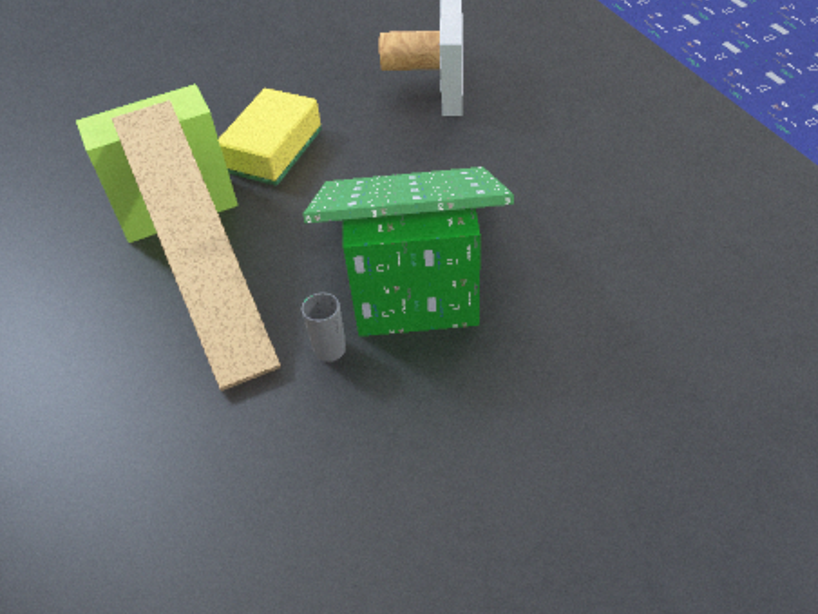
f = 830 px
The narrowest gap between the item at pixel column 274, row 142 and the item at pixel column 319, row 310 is 21.3 cm.
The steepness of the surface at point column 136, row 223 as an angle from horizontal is 90°.
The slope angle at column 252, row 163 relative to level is 90°.
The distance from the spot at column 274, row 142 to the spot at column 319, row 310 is 23.4 cm.
